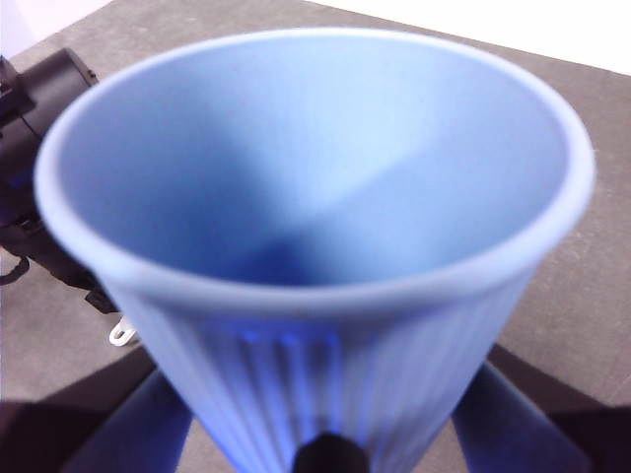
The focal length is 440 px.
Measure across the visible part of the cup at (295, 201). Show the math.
Real size ≈ 8.3 cm
Edges: (175, 387), (405, 33)
Size in pixels = √((405 − 175)² + (387 − 33)²) = 422 px
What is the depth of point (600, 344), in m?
0.396
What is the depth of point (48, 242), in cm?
31.1
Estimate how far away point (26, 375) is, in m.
0.396
